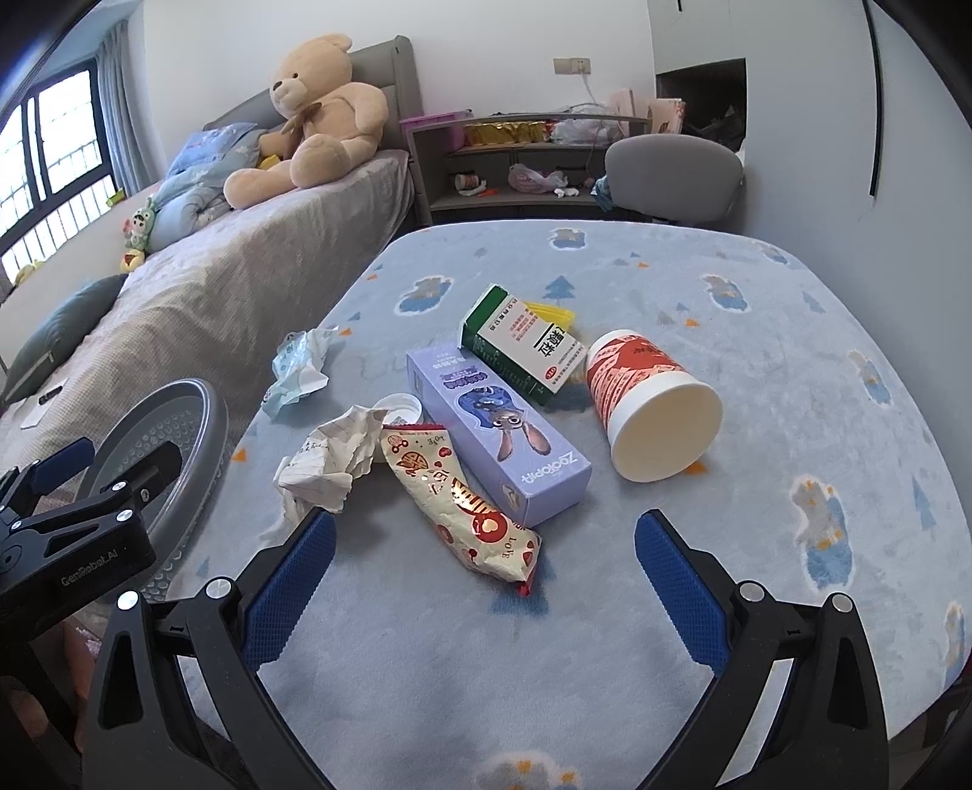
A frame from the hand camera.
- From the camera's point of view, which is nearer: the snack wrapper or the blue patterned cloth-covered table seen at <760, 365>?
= snack wrapper
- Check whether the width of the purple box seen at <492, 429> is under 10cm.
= Yes
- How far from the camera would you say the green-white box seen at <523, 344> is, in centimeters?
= 24.2
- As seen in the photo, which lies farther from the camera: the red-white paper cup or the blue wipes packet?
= blue wipes packet
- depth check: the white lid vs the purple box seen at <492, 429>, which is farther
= white lid
